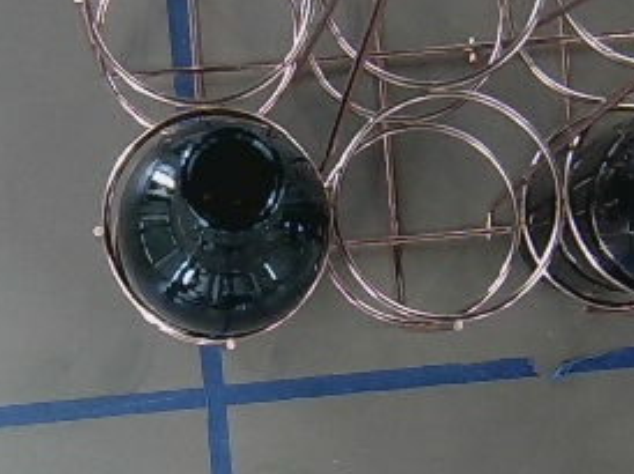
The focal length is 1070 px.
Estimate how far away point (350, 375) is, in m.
0.515
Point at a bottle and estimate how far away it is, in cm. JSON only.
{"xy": [220, 211], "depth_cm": 25.8}
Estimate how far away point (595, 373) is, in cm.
51.4
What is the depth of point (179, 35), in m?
0.511
